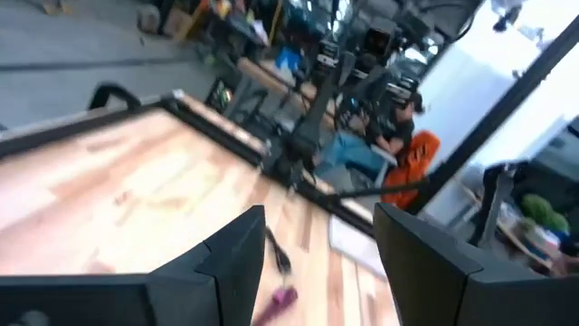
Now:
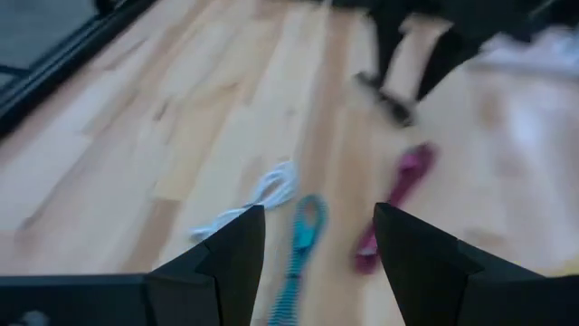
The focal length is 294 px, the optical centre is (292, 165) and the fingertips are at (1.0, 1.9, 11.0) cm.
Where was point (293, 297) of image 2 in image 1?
out of view
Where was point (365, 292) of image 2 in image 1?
out of view
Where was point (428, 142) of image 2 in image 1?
[293, 285]
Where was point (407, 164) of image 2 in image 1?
[278, 296]
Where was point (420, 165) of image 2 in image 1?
[285, 299]
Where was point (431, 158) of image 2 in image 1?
[293, 296]
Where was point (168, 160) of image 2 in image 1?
[116, 237]
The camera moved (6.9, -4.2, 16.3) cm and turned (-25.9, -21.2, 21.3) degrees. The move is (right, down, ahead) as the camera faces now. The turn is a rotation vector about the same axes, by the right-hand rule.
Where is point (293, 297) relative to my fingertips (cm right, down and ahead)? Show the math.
Match in image 1: out of view, so can't triangulate
Depth ≈ 23.7 cm
Right of the camera = (x − centre x) × depth / focal length = (293 − 292) × 23.7 / 294 = 0.1 cm
Down from the camera = (y − centre y) × depth / focal length = (297 − 165) × 23.7 / 294 = 10.6 cm
From the fingertips = (right, down, depth) − fingertips = (0.1, 10.6, 23.7) − (1.0, 1.9, 11.0) = (-0.9, 8.7, 12.7) cm
Would closing now pinch that exact spot? no
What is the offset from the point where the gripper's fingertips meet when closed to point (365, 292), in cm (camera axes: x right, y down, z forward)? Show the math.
Match in image 1: out of view, so can't triangulate
Depth ≈ 24.2 cm
Right of the camera = (x − centre x) × depth / focal length = (365 − 292) × 24.2 / 294 = 6.0 cm
Down from the camera = (y − centre y) × depth / focal length = (292 − 165) × 24.2 / 294 = 10.5 cm
From the fingertips = (right, down, depth) − fingertips = (6.0, 10.5, 24.2) − (1.0, 1.9, 11.0) = (5.0, 8.6, 13.2) cm
Would closing now pinch that exact spot? no
